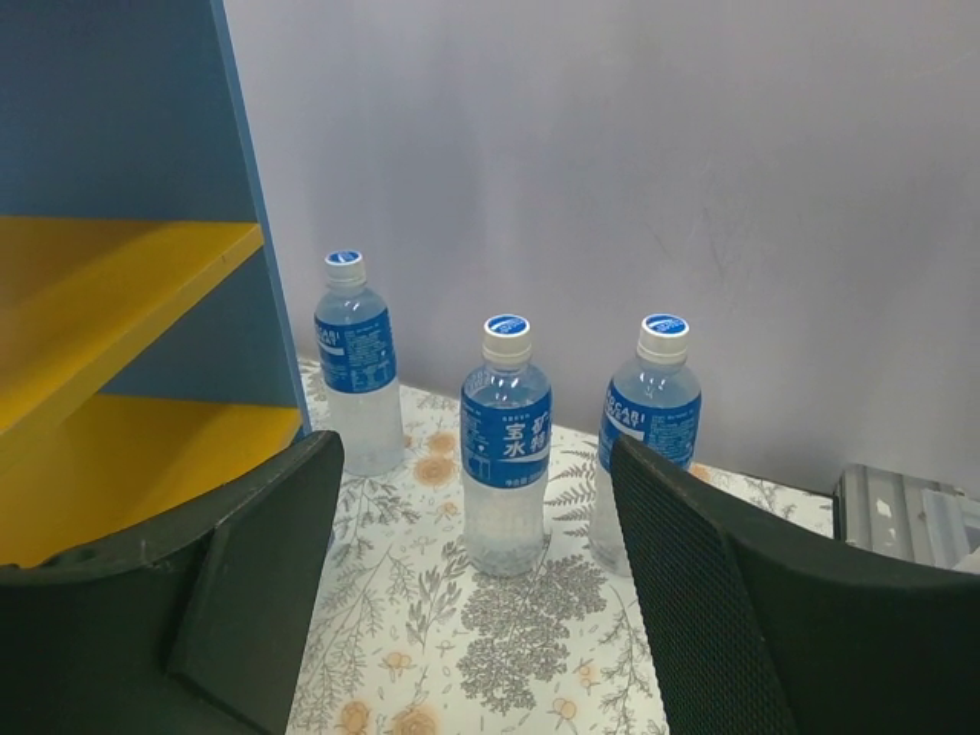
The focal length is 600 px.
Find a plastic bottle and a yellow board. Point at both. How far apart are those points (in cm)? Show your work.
Plastic bottle: pixel (352, 320), depth ≈ 48.3 cm
Yellow board: pixel (127, 458), depth ≈ 37.4 cm
Gap across the image ≈ 15.3 cm
Depth gap = 48.3 - 37.4 = 10.9 cm
Straight-line distance = sqrt(gap across the image^2 + depth gap^2) = sqrt(15.3^2 + 10.9^2) = 18.8 cm
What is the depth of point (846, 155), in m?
0.439
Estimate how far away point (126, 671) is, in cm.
6.2
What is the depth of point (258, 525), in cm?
9.6
